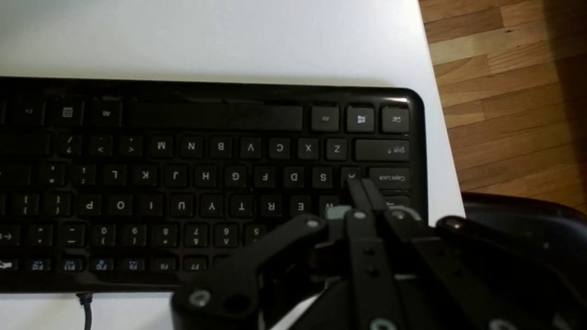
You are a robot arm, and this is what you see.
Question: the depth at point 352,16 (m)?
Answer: 0.242

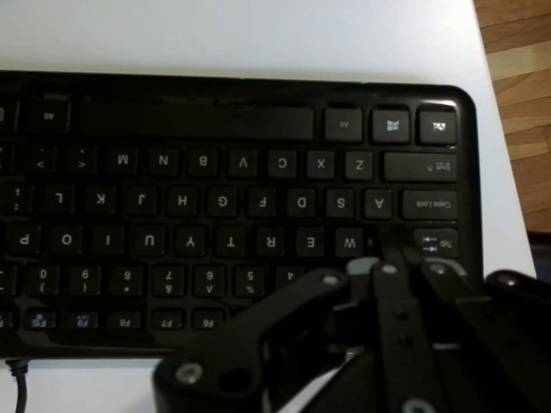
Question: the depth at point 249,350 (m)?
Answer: 0.093

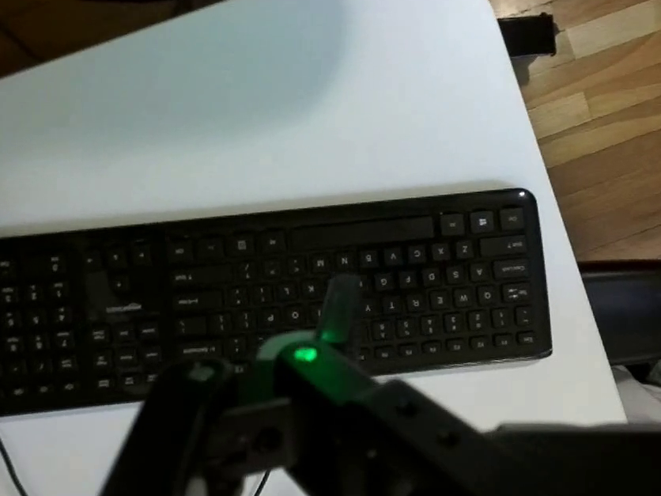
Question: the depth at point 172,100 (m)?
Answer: 0.475

